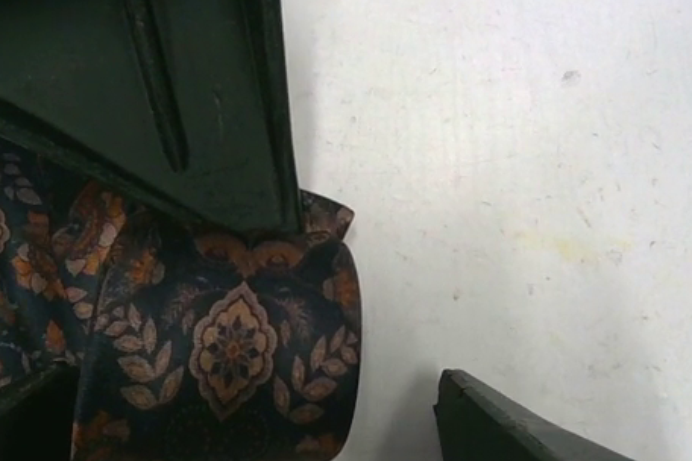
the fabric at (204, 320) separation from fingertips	32 mm
